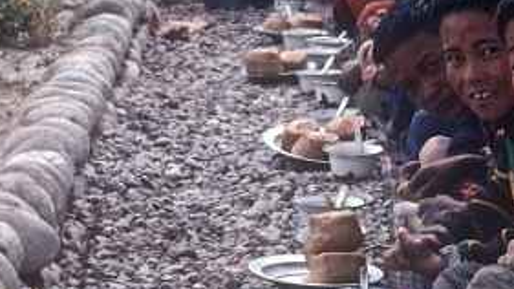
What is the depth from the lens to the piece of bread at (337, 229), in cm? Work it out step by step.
Edge pixels: (304, 235), (364, 235)
Actual size across the line of sight ≈ 14.8 cm
Size in the image = 364 - 304 = 60 px
Focal length ≈ 1740 px
Depth = focal length × actual size / size in the image = 1740 × 14.8 / 60 = 429.2 cm
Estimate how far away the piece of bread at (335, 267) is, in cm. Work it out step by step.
Edge pixels: (306, 263), (365, 263)
Actual size across the line of sight ≈ 14.5 cm
Size in the image = 365 - 306 = 59 px
Depth = focal length × actual size / size in the image = 1740 × 14.5 / 59 = 427.6 cm
